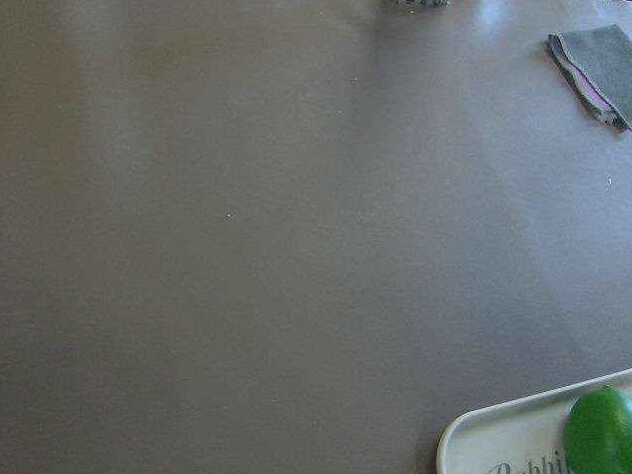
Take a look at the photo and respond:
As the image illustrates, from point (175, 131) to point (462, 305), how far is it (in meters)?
0.25

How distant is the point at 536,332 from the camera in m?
0.35

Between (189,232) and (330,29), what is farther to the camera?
(330,29)

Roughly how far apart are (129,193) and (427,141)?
25.2 cm

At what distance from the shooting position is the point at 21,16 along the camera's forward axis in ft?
1.20

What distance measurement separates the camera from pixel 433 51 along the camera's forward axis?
0.47 meters

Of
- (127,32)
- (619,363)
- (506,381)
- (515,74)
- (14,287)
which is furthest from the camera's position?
(515,74)

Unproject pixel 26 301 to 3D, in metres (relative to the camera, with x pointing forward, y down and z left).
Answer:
(0.276, 0.039, 0.172)

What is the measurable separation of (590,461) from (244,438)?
22.0 centimetres

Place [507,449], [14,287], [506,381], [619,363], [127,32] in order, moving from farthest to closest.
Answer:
[127,32]
[619,363]
[506,381]
[507,449]
[14,287]

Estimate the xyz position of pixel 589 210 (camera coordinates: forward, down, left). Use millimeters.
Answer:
(425, -25, -251)

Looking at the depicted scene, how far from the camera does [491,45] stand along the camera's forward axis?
498mm

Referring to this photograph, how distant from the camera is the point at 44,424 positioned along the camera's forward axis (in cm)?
25.1

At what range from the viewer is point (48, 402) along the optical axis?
256mm

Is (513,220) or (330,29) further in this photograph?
(330,29)

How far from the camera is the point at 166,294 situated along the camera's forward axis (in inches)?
11.73

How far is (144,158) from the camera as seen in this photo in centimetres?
33.7

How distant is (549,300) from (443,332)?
102 millimetres

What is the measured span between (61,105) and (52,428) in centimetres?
22.4

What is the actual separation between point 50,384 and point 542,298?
1.143ft

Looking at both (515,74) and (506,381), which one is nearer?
(506,381)

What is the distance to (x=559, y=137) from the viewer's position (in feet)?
1.51

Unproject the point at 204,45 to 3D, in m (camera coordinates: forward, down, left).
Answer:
(0.399, -0.164, 0.096)
